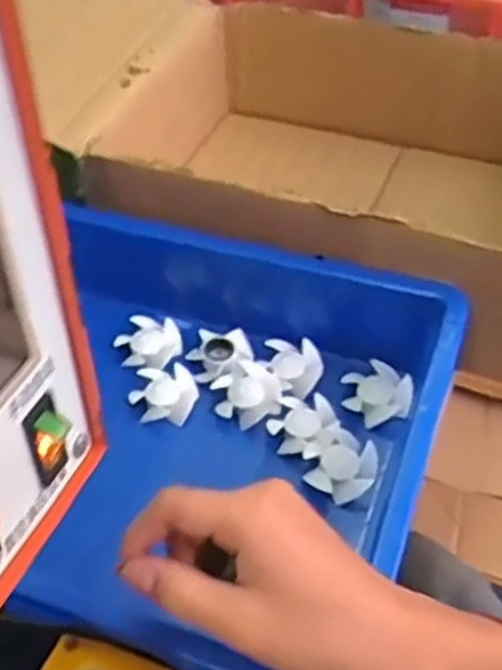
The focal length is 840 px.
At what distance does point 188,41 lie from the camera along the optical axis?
0.776 m

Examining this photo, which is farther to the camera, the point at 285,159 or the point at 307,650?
the point at 285,159

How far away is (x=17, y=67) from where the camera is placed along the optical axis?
0.621ft

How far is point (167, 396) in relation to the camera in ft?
1.886

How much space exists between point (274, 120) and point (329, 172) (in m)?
0.074

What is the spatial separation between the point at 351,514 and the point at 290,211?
0.200 meters

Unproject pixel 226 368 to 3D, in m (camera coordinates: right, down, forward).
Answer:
(-0.018, 0.024, 0.591)

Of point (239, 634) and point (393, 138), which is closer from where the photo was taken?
point (239, 634)

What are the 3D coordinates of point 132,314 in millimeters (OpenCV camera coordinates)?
(-90, -16, 636)

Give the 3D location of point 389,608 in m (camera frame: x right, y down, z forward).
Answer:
(0.057, 0.114, 0.351)

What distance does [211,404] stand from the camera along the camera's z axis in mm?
576

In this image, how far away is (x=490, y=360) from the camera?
584mm

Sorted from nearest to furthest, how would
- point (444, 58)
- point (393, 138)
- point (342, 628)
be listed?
1. point (342, 628)
2. point (444, 58)
3. point (393, 138)

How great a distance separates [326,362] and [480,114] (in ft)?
0.946

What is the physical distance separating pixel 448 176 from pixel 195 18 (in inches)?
10.71

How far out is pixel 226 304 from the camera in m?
0.640

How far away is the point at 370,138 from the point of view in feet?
2.604

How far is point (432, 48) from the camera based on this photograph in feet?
2.314

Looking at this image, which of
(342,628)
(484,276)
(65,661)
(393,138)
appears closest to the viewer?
(342,628)

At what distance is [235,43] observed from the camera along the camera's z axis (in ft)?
2.528

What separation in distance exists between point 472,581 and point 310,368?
0.196 meters

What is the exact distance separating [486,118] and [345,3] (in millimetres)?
267

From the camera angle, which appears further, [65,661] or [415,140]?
[415,140]
